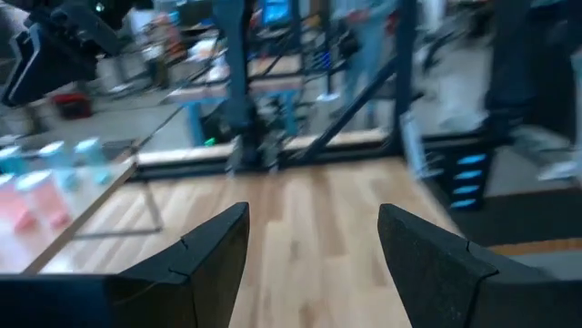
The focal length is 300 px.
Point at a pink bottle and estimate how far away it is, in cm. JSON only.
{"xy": [37, 187], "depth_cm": 37.0}
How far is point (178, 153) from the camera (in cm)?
85.4
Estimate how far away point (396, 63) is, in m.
0.618
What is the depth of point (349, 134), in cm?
83.3
